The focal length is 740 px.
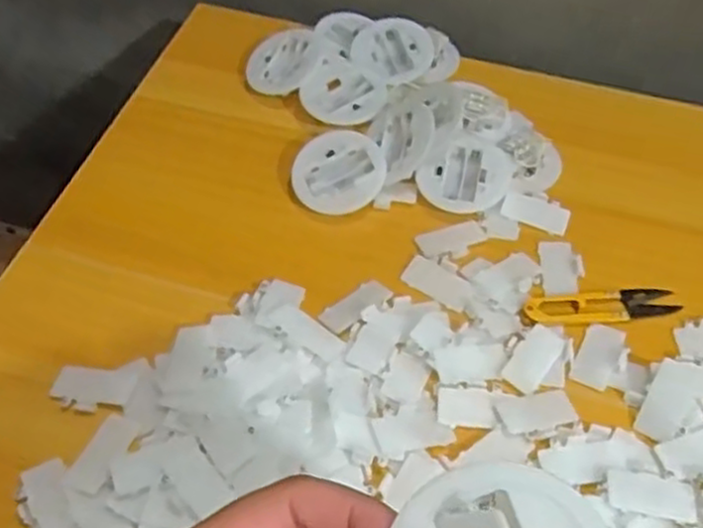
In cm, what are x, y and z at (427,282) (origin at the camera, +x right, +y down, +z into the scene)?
(5.1, 1.2, 50.1)

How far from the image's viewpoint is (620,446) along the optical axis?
43.0cm

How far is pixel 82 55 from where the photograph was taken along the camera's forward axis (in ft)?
2.732

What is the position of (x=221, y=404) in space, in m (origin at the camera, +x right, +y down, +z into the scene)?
(-0.075, 0.081, 0.430)

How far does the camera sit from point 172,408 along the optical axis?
433mm

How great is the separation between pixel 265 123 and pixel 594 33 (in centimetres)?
30.1

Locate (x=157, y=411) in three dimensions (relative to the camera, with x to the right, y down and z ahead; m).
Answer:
(-0.114, 0.087, 0.438)

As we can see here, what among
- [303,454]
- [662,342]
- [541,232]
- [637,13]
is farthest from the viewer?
[637,13]

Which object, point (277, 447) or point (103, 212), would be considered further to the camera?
point (103, 212)

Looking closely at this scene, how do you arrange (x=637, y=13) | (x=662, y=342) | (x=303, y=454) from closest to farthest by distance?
(x=303, y=454)
(x=662, y=342)
(x=637, y=13)

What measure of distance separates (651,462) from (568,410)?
0.173 ft

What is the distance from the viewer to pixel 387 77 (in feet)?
1.960

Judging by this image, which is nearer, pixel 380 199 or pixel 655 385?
pixel 655 385

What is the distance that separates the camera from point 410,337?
1.532 feet

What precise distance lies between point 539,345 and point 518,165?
6.03 inches

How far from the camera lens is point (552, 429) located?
1.428 ft

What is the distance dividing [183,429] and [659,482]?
0.268 m

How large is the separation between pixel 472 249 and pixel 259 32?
0.282 metres

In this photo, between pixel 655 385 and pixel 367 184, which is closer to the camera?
pixel 655 385

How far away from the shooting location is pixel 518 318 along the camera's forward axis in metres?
0.482

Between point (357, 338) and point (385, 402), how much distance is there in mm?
46

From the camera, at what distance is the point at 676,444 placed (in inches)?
16.94

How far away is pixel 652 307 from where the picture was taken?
19.39 inches
